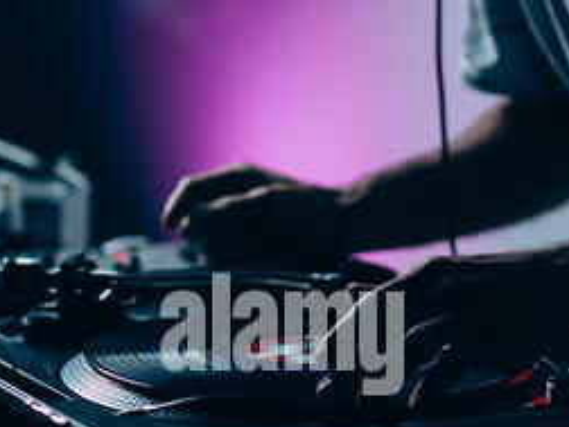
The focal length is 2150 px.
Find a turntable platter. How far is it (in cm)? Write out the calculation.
Position in the image: (238, 391)
Edge pixels: (62, 373), (540, 396)
Apparent span = sqrt((540 - 62)^2 + (396 - 373)^2) = 479 px
Physical span: about 32.2 cm
Depth = focal length * physical span / apparent span = 2150 * 32.2 / 479 = 144.5 cm
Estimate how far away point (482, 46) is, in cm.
213.6
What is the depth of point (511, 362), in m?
1.454
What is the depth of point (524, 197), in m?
2.127
